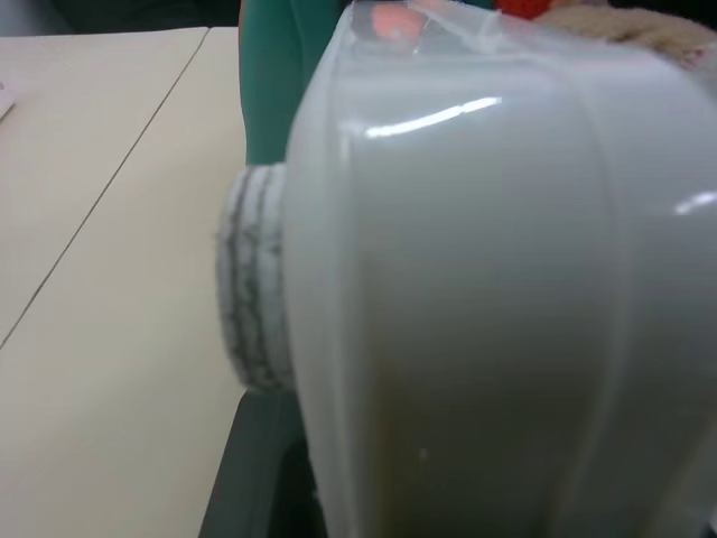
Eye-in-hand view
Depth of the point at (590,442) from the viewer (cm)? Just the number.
5.7
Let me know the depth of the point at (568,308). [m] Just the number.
0.053
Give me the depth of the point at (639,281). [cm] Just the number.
5.3
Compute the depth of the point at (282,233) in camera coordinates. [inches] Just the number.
2.2
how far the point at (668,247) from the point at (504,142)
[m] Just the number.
0.023
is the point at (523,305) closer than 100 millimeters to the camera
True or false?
true
